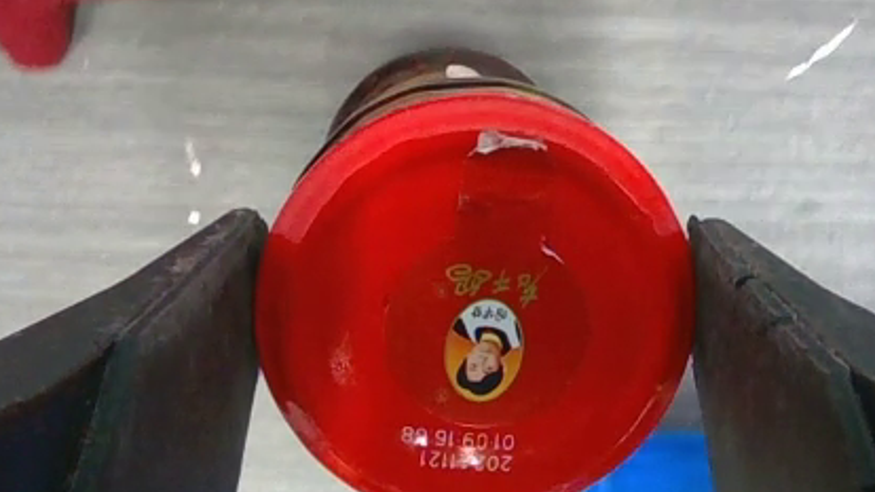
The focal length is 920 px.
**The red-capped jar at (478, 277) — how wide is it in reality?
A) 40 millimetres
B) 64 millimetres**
B) 64 millimetres

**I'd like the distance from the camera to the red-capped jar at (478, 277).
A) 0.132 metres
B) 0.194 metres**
A) 0.132 metres

